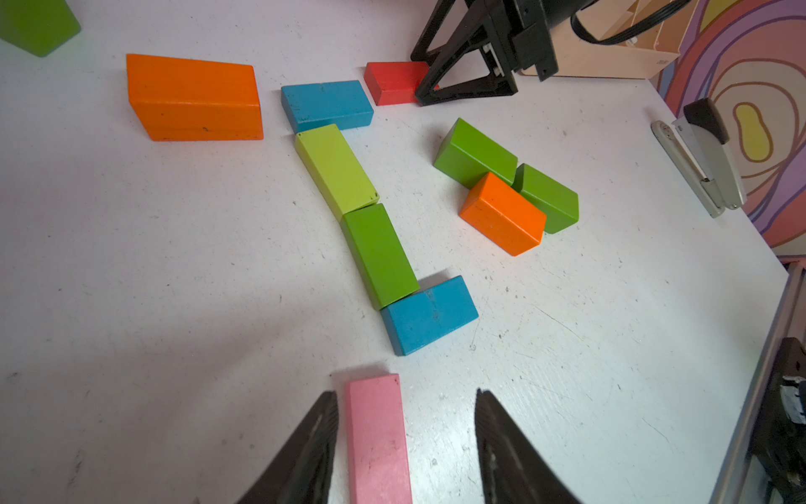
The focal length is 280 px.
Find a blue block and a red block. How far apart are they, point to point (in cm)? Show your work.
Blue block: at (429, 313), depth ≈ 17.6 cm
Red block: at (393, 81), depth ≈ 23.2 cm
Offset across the image ≈ 16.9 cm
Depth offset = 23.2 - 17.6 = 5.6 cm
Total distance = sqrt(offset across the image^2 + depth offset^2) = sqrt(16.9^2 + 5.6^2) = 17.8 cm
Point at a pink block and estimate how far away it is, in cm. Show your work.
Location: (376, 429)
Opposite edges: (348, 444), (405, 438)
Size in pixels = sqrt((405 - 348)^2 + (444 - 438)^2) = 57 px
True size ≈ 2.9 cm
Distance from the camera = focal length * true size / size in pixels = 280 * 2.9 / 57 = 14.2 cm
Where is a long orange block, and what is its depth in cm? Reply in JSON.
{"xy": [194, 100], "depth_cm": 15.0}
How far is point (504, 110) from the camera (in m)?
0.301
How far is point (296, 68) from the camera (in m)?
0.219
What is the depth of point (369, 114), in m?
0.213
